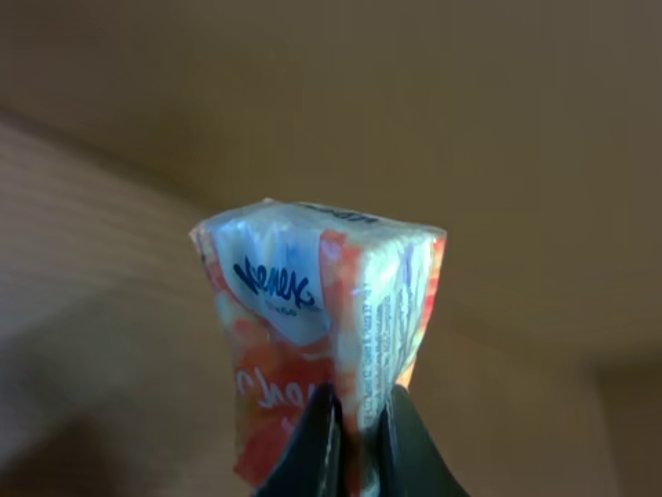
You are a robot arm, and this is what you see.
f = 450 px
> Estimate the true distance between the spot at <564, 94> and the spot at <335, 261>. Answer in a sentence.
The straight-line distance between the spot at <564, 94> and the spot at <335, 261> is 18.2 cm.
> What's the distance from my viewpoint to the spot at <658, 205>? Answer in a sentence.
The spot at <658, 205> lies at roughly 28.6 cm from the camera.
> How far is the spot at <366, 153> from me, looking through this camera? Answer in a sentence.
Seen from the camera, the spot at <366, 153> lies at a depth of 24.8 cm.
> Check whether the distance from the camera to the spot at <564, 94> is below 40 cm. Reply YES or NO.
YES.
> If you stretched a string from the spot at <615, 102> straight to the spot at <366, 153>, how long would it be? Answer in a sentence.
A straight line from the spot at <615, 102> to the spot at <366, 153> would be 12.8 cm long.
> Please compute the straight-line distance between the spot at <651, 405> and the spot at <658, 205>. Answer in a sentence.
The estimated distance from the spot at <658, 205> to the spot at <651, 405> is 35.4 cm.
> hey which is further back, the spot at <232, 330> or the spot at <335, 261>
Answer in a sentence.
Comparing the spot at <232, 330> with the spot at <335, 261>, the object at greater depth is the spot at <232, 330>.
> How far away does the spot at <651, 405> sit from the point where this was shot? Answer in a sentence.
From the lens, the spot at <651, 405> is about 51.1 cm away.
